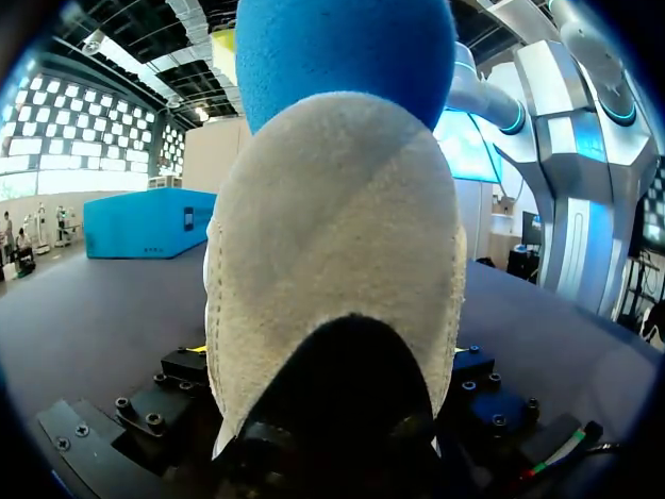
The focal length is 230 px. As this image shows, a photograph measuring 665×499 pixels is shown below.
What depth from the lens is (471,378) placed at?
81 mm

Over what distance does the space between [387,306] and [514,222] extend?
3.362m

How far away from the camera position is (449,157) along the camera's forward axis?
1.612 meters

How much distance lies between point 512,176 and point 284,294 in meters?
3.430

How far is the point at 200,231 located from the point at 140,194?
0.727ft

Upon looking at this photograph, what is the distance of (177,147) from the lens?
487.0 centimetres

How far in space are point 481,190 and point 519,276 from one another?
112.9cm

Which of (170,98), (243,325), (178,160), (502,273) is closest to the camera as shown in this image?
(243,325)

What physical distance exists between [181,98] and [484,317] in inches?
264.62

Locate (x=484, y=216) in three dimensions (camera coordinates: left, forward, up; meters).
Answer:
(-1.943, 2.382, 0.428)

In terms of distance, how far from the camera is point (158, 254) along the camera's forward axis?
0.351m

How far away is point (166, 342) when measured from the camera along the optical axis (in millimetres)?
128

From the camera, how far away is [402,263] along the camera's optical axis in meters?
0.056

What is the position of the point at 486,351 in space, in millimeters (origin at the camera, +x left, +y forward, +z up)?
(-121, 132, -79)

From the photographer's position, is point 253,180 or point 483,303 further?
point 483,303

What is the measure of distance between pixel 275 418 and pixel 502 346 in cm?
18.4

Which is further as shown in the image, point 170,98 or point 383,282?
point 170,98

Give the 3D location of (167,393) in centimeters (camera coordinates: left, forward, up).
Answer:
(7.0, 6.1, -6.1)

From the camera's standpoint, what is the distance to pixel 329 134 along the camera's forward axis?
54mm

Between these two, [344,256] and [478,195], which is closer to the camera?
[344,256]

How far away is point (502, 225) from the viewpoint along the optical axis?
2.373 m

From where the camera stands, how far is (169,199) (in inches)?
13.68

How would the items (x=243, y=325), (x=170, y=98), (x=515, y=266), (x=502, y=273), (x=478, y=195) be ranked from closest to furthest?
(x=243, y=325)
(x=502, y=273)
(x=515, y=266)
(x=478, y=195)
(x=170, y=98)
